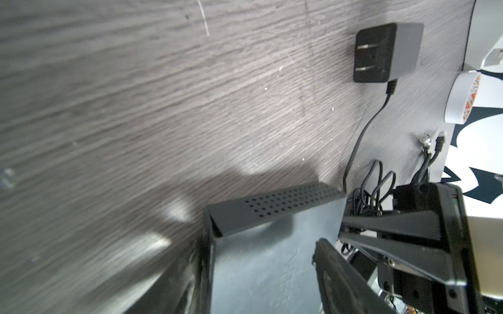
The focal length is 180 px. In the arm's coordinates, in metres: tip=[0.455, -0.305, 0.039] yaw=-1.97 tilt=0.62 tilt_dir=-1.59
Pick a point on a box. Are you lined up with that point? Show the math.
Box: pixel (258, 271)
Spot straight below the gripper: (255, 252)
Offset right in the image ≈ -0.001 m
Offset up in the image ≈ -0.009 m
Image right, in the arm's axes = (cos(yaw), sin(yaw)) = (cos(-1.97), sin(-1.97)) = (-0.389, -0.921)
Image up, in the arm's axes = (-sin(yaw), cos(yaw)) = (0.921, -0.389)
Move = offset right × image right + offset up × image up = -0.001 × (-0.389, -0.921) + (-0.009) × (0.921, -0.389) = (-0.008, 0.004) m
Goal = tip + move = (0.455, -0.305) + (-0.008, 0.004) = (0.447, -0.301) m
Length of the move = √((-0.008)² + 0.004²) = 0.009 m
Lined up (within 0.02 m)? 0.009 < 0.02, so yes
